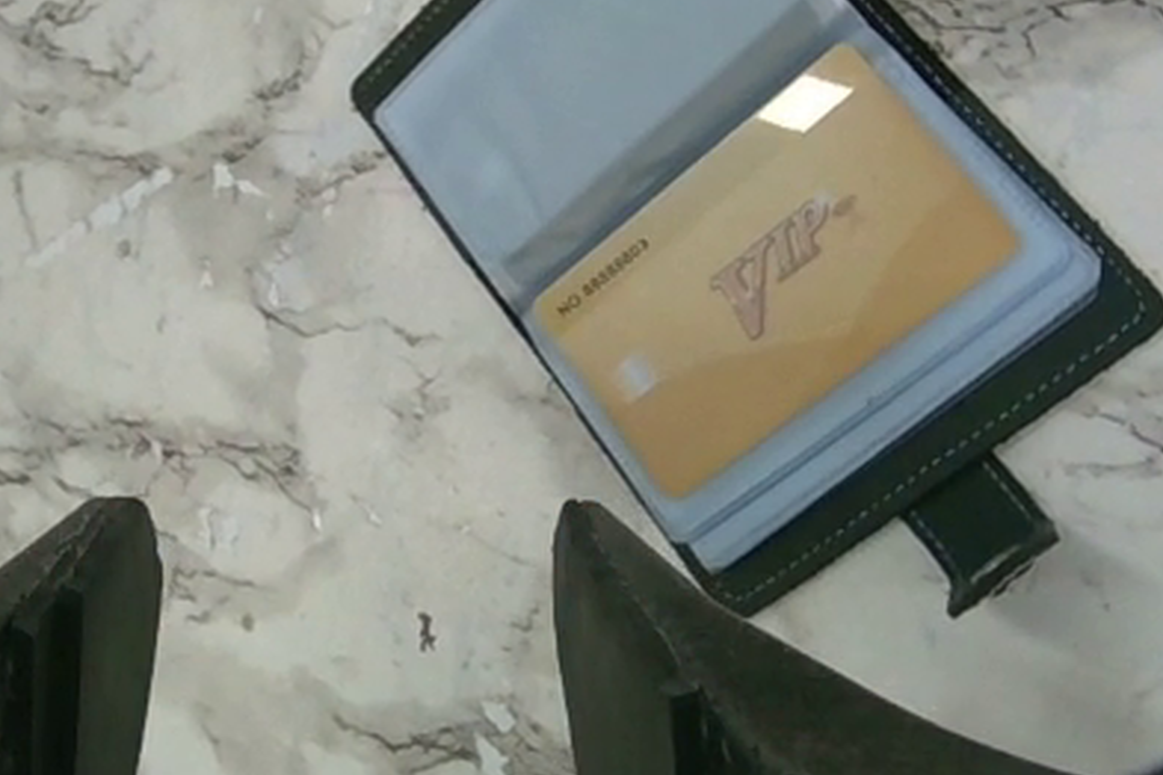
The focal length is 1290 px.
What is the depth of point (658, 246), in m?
0.271
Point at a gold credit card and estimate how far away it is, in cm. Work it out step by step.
Pixel: (827, 229)
Edge pixels: (599, 395), (938, 142)
Size in pixels = sqrt((938 - 599)**2 + (395 - 142)**2) = 423 px
Physical size ~ 8.4 cm
Depth = focal length * physical size / size in pixels = 1290 * 8.4 / 423 = 25.6 cm
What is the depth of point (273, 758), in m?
0.331
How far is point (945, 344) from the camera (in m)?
0.244
